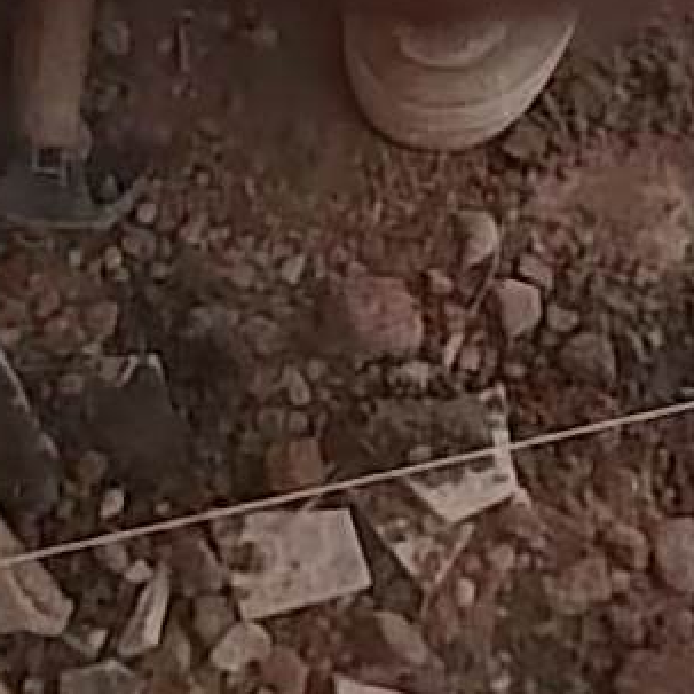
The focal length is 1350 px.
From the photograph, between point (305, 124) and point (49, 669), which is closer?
point (49, 669)

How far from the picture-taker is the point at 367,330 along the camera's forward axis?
57.2 cm

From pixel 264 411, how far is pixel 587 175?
7.07 inches

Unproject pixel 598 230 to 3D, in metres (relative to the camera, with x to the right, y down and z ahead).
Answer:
(0.112, -0.052, 0.601)

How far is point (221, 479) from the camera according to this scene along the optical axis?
57.0cm

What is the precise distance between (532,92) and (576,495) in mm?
181

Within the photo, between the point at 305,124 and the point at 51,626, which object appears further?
the point at 305,124

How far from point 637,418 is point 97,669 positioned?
0.253 meters

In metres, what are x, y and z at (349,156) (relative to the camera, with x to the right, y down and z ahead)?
(0.001, -0.086, 0.606)

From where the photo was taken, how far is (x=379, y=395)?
1.888 feet

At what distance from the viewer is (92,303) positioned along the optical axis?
0.596 meters

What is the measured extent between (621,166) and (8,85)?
276 millimetres

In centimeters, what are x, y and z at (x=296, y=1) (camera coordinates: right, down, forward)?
(-2.4, -16.3, 62.8)

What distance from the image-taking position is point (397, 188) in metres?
0.603

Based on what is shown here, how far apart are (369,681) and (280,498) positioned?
0.083m

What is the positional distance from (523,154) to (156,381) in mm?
193

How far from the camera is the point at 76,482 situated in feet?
1.885

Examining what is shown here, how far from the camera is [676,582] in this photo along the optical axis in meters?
0.588

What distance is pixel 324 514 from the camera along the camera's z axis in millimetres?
562

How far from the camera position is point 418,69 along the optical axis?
58.3cm
